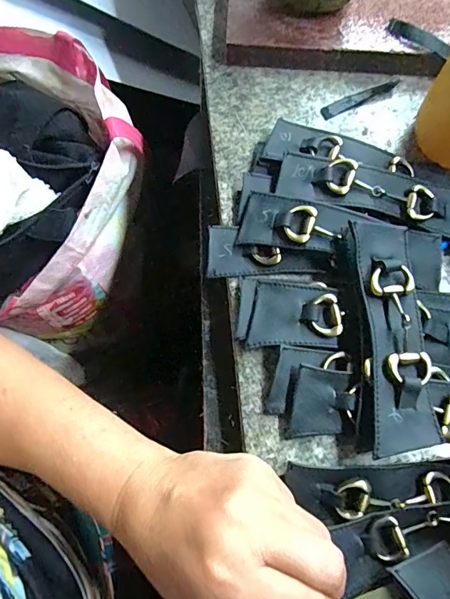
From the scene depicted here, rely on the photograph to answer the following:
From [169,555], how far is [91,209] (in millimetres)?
282

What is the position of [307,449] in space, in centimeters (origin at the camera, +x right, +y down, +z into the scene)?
(4.8, 8.7, 25.0)

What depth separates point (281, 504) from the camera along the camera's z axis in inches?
8.29

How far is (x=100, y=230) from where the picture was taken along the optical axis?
0.40 m

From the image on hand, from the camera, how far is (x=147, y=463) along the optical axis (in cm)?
24.9

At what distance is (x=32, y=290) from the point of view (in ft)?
1.22

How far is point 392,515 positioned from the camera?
247mm

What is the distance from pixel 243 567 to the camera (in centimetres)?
18.5

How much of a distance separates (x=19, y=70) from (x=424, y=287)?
0.44m

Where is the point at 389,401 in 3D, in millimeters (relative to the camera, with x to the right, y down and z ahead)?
(90, 56, 237)

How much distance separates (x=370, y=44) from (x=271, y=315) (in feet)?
0.77

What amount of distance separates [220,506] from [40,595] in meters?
0.15

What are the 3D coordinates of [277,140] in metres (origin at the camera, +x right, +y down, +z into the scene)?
(0.038, -0.115, 0.306)

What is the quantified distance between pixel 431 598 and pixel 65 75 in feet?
1.71

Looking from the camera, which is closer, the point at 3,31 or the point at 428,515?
the point at 428,515

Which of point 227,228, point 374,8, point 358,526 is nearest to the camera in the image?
point 358,526

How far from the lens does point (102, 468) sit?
0.24 metres

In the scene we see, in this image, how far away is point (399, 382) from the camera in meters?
0.24

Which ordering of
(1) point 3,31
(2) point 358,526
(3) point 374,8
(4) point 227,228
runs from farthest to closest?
(1) point 3,31 > (3) point 374,8 > (4) point 227,228 > (2) point 358,526

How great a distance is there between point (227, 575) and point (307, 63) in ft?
1.16

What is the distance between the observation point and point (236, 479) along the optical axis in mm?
216

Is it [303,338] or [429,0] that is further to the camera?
[429,0]

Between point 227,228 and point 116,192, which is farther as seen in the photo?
point 116,192
